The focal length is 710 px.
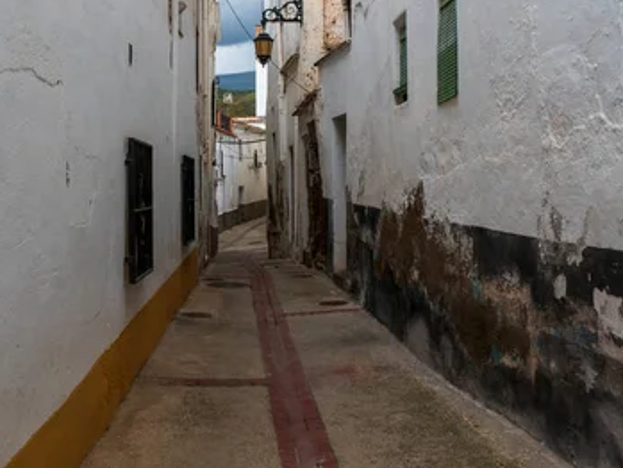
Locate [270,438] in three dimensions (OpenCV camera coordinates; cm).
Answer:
(-27, 133, 471)

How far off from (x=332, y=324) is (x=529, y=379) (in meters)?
4.00

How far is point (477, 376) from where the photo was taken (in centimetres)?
531

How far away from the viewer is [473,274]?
536 centimetres

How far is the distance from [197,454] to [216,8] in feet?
53.5

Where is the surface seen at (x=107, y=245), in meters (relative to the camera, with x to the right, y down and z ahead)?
(-1.41, 0.08, 4.83)

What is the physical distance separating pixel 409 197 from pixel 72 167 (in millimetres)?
3870

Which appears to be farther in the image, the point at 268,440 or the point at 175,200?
the point at 175,200

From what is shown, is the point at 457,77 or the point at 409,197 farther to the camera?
the point at 409,197

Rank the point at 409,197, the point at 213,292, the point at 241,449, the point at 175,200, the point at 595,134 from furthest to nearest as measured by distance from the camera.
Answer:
the point at 213,292, the point at 175,200, the point at 409,197, the point at 241,449, the point at 595,134

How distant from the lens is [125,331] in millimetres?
5446

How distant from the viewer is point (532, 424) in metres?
4.55

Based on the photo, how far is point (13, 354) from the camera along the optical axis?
3.03m

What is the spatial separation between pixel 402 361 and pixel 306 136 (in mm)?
7746

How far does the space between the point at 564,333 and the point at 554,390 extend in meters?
0.38

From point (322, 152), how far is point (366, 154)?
3430 mm

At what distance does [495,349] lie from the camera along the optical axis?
5.01m

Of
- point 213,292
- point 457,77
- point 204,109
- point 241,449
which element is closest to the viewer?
point 241,449

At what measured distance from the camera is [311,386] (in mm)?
5868

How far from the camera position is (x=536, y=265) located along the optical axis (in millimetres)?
4432

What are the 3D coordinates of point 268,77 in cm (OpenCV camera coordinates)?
(-129, -471, 2121)

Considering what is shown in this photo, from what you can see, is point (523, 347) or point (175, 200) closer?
point (523, 347)

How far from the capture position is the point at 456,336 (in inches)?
225
